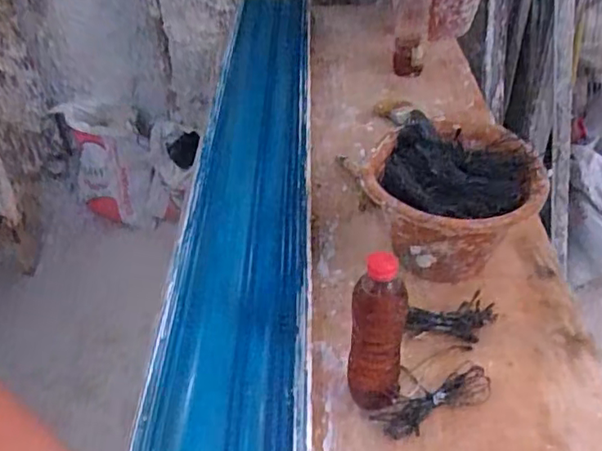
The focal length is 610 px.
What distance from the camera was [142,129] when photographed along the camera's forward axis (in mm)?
2274

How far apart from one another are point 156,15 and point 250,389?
1.695 metres

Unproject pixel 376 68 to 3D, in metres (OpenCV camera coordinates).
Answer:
(0.176, -0.367, 1.418)

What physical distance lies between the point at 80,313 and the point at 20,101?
83.3cm

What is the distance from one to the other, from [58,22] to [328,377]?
181.4cm

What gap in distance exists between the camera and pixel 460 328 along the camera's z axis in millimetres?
835

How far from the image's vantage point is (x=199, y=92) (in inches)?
84.06

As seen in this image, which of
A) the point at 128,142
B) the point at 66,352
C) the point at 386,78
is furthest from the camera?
the point at 128,142

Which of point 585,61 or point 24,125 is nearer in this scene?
point 585,61

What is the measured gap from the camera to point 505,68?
1707 millimetres

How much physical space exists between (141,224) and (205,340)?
1.623 metres

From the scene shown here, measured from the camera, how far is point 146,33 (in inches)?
83.43

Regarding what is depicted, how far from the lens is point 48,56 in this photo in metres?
2.189

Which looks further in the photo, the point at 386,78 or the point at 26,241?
the point at 26,241

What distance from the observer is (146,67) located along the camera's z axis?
2171 millimetres

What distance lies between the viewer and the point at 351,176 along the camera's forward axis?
1.140 metres

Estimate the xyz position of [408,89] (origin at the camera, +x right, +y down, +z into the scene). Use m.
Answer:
(0.256, -0.325, 1.452)

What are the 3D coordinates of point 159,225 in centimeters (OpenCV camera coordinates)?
(-53.9, -0.1, 230.4)

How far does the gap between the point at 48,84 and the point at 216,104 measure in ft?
4.418

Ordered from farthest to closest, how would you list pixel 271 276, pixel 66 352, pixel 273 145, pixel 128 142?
pixel 128 142, pixel 66 352, pixel 273 145, pixel 271 276

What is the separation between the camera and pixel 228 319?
0.817m

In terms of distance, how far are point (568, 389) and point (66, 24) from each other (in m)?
1.982

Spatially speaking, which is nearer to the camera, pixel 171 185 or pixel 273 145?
pixel 273 145
